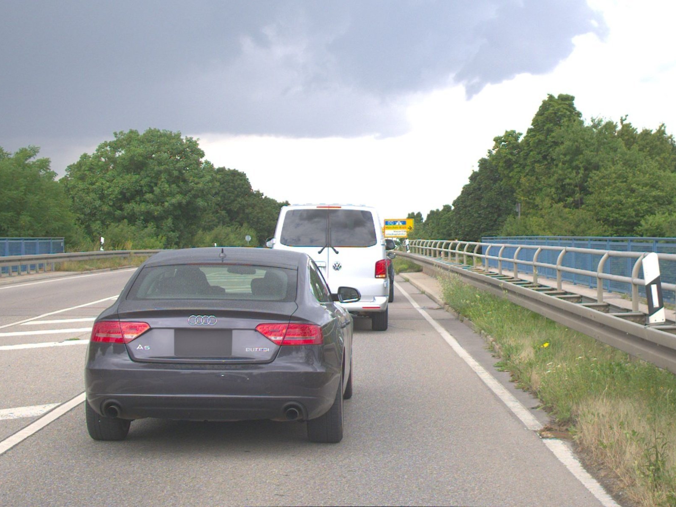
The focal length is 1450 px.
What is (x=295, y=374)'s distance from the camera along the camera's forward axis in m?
9.53

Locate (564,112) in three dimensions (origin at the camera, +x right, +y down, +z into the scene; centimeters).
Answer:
(980, -606, 6258)

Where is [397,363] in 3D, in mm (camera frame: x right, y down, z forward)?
(698, 1284, 16973)

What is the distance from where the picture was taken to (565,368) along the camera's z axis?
14.0 meters

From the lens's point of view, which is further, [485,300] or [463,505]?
[485,300]

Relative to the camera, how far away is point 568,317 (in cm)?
1710

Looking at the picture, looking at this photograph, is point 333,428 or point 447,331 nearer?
point 333,428

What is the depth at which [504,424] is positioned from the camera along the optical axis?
1166 cm

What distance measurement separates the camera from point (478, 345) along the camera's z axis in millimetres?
19682

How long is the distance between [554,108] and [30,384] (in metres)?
51.6

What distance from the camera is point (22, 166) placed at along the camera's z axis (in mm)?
55872

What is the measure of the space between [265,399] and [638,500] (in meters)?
2.53

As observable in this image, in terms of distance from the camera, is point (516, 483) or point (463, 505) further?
point (516, 483)

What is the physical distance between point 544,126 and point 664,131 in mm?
13513

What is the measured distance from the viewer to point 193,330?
9.58 meters

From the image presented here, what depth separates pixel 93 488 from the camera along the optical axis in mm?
8687

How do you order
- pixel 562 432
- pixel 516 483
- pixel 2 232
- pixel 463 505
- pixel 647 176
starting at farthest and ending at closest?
pixel 647 176 > pixel 2 232 > pixel 562 432 > pixel 516 483 > pixel 463 505

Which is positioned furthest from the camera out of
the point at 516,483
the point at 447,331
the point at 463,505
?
the point at 447,331

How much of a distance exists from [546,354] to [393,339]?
5.76 meters

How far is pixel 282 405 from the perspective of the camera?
9.36 m

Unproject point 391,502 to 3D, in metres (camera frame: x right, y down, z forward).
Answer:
(0.31, 1.42, 8.27)

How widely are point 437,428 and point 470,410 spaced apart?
1.31m

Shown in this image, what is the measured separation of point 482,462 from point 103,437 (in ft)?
8.66
